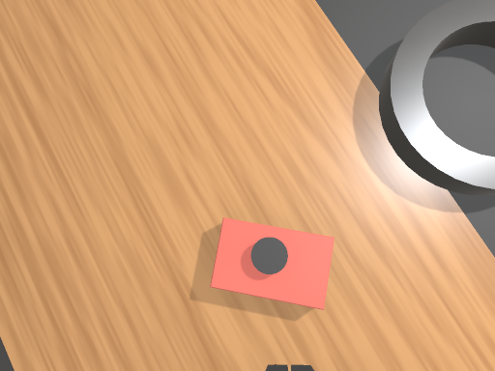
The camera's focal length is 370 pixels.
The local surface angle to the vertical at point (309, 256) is 90 degrees.
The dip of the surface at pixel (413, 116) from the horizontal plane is 0 degrees.
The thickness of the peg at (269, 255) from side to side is 0.019 meters.
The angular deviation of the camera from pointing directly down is 10 degrees.
